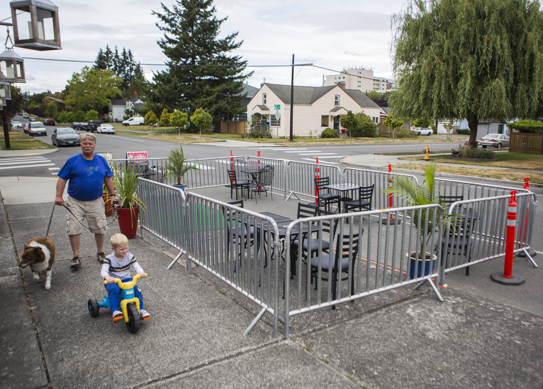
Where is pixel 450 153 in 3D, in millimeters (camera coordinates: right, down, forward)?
(12085, -2741, 26828)

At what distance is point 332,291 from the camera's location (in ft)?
14.8

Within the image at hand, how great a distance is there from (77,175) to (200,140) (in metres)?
35.8

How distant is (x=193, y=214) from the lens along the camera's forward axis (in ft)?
18.2

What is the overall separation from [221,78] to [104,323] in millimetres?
50700

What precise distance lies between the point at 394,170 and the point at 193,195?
1502 cm

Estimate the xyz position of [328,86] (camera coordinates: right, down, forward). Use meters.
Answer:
(7.30, -13.76, 50.75)

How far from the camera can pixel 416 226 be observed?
16.8 ft

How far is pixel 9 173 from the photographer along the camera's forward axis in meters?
17.4

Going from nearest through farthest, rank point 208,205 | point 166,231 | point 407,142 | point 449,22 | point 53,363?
point 53,363 < point 208,205 < point 166,231 < point 449,22 < point 407,142

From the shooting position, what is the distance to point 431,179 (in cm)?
556

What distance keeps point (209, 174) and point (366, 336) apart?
14.0m

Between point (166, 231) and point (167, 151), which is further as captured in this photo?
point (167, 151)

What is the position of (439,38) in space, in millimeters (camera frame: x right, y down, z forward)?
(9082, -8443, 21500)

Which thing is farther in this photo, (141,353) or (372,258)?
(372,258)

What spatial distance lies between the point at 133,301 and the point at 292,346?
1718mm

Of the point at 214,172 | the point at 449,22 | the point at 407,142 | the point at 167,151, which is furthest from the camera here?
the point at 407,142

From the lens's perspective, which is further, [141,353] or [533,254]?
[533,254]

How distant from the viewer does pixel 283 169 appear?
12102mm

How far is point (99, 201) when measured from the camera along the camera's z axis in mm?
5934

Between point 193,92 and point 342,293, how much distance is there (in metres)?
49.3

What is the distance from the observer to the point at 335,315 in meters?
4.48

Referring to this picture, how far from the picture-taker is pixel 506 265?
561cm
